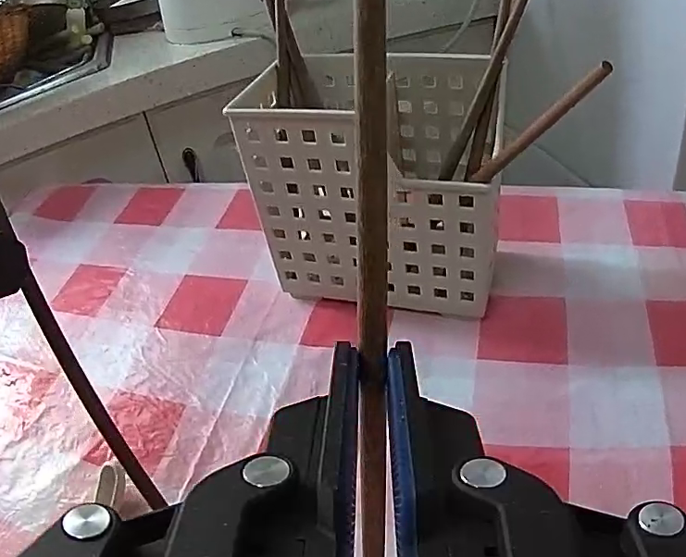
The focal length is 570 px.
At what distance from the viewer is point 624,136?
531 millimetres

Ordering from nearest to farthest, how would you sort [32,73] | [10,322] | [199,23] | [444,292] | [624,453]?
[624,453], [444,292], [10,322], [199,23], [32,73]

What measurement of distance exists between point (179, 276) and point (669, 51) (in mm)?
464

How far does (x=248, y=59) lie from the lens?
0.56 metres

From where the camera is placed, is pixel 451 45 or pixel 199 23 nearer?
pixel 199 23

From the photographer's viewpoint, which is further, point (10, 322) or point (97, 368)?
point (10, 322)

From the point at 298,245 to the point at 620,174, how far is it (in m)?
0.39

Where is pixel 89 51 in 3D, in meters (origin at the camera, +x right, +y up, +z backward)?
(-0.330, 0.284, -0.642)

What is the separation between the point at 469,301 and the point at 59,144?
470mm

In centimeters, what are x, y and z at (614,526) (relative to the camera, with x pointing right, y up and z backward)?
(3.9, -3.8, -7.2)

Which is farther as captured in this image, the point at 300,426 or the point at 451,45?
the point at 451,45

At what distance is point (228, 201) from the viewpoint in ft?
1.64

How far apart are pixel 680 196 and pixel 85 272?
50.7cm

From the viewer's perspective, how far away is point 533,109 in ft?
2.20

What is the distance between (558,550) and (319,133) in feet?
0.85

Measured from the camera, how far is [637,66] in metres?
0.47

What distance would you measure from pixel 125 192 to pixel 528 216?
382 mm

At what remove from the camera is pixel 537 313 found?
0.35 m

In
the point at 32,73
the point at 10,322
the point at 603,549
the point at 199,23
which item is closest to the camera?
the point at 603,549

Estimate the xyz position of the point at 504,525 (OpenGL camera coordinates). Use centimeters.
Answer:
(2.1, -3.4, -7.0)

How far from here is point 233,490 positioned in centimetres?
7.7

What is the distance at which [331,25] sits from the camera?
574mm

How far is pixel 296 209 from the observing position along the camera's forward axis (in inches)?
13.43
